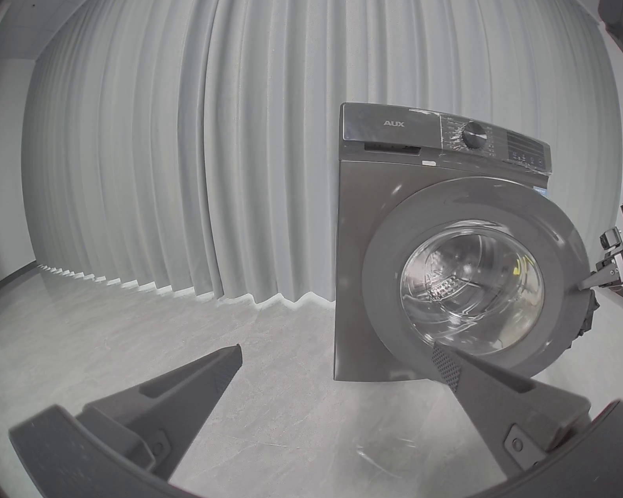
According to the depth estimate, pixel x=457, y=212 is 38.8 centimetres from the camera.
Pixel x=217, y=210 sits 98.2 centimetres from the camera.
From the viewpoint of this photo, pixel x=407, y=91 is 71.5 centimetres away.
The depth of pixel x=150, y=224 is 105.9 centimetres.
